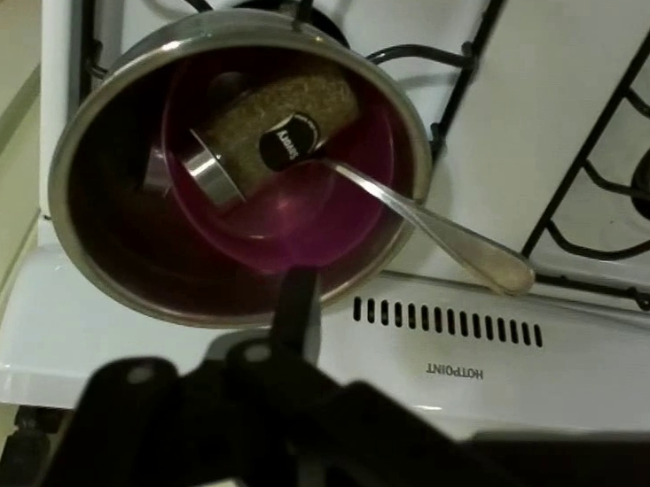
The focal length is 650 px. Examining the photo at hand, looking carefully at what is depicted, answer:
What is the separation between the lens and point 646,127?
17.51 inches

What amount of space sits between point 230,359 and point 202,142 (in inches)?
7.95

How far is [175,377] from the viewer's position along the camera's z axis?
11.1 cm

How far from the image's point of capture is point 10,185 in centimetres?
63.5

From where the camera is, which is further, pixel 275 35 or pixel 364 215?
pixel 364 215

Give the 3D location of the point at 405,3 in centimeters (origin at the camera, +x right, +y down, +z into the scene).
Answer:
(4.9, -14.8, 39.1)

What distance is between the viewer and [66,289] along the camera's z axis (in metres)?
0.441

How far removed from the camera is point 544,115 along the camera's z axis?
427 millimetres

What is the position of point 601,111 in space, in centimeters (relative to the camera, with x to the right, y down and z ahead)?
(18.8, -9.0, 42.9)

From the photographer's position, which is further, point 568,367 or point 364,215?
point 568,367

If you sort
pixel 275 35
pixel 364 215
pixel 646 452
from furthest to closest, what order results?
pixel 364 215, pixel 275 35, pixel 646 452

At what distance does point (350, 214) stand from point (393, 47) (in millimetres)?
104

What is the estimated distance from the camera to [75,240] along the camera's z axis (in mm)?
310

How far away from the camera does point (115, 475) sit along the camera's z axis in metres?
0.089

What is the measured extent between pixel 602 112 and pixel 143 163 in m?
0.300

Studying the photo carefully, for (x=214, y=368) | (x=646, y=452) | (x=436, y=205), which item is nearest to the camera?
(x=646, y=452)

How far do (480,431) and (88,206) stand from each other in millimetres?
301

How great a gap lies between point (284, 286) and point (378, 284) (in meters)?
0.348

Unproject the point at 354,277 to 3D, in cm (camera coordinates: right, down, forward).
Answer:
(1.6, 1.9, 35.7)

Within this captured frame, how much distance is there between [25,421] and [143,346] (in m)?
0.080

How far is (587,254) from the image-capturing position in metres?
0.506

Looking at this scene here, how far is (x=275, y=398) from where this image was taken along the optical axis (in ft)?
0.342

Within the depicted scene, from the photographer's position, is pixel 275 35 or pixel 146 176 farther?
pixel 146 176
